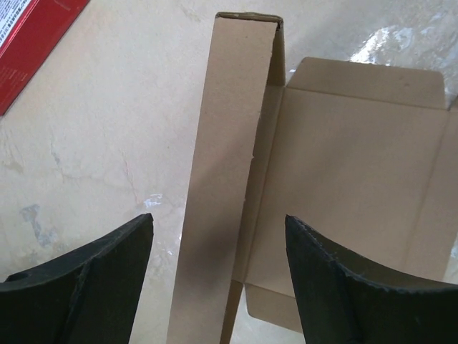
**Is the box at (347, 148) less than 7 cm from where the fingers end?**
no

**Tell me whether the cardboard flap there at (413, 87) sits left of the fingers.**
no

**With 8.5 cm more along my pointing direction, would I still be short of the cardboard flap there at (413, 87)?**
yes

